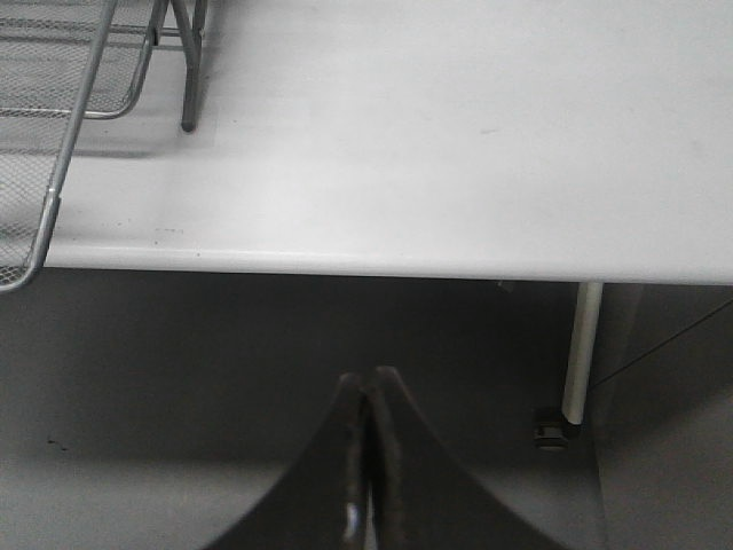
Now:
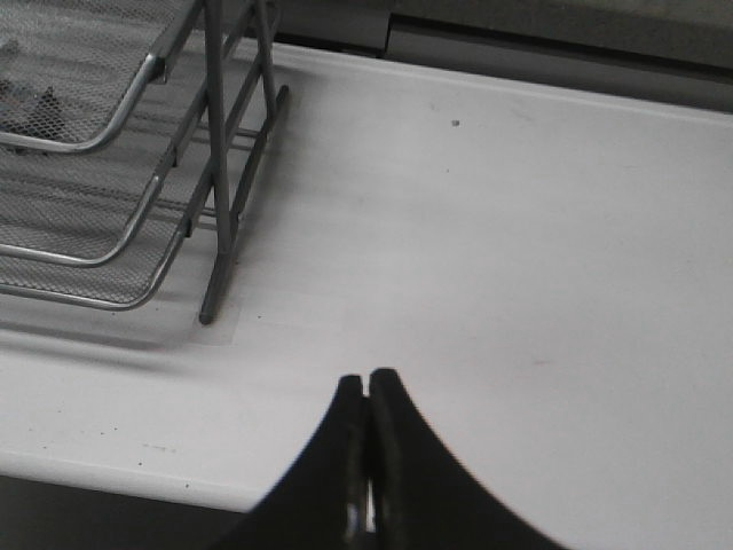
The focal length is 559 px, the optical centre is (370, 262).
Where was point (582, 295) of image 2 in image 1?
[524, 70]
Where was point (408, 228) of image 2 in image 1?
[361, 29]
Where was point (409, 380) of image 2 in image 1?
[372, 159]
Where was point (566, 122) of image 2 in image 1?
out of view
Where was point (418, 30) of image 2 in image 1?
out of view
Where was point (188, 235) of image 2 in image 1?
[155, 43]
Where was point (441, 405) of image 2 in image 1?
[401, 174]
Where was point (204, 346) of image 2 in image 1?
[191, 150]
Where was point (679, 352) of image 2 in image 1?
[608, 108]
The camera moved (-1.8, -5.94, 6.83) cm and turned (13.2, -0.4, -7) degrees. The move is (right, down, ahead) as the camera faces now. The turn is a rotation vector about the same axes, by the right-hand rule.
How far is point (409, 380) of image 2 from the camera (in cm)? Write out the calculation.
In image 1: (372, 159)
Lens distortion: small
Corrected for the turn = (372, 159) rotated by (-13.2, 0.4, 7) degrees = (380, 290)
Disparity in y = 290 - 380 = -90 px
Pixels from centre = 290 - 262 = 28 px
Depth = (focal length * move down - pixels from centre * move ahead) / disparity = (559 * (-5.94) - 28 * 6.83) / (-90) = (-3320.46 - 191.24) / (-90) = -3511.7 / (-90) = 39.0 cm
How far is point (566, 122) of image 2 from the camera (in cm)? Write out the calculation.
In image 1: out of view, so can't triangulate
Depth by eye ≈ 59.3 cm
